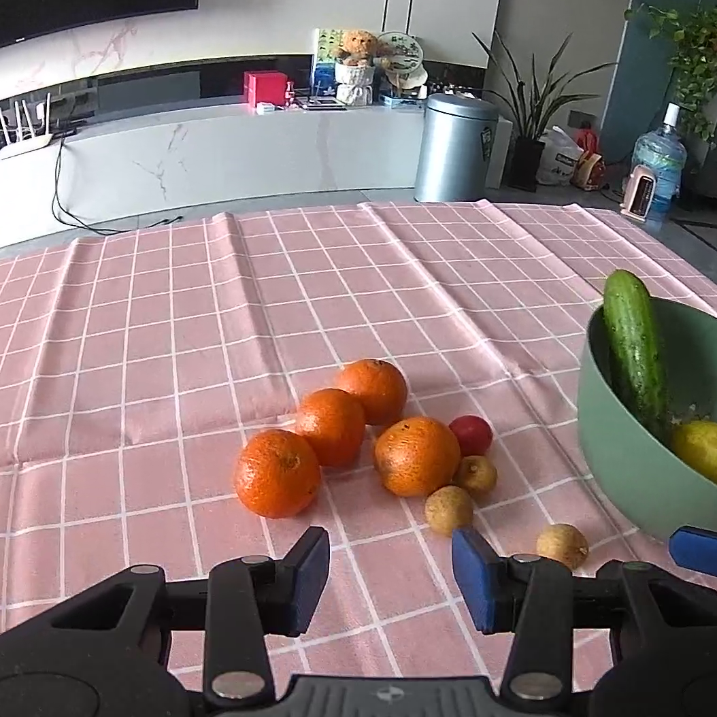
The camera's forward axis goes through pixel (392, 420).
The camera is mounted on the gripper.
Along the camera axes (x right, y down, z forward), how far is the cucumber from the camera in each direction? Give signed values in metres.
(0.152, -0.031, 0.281)
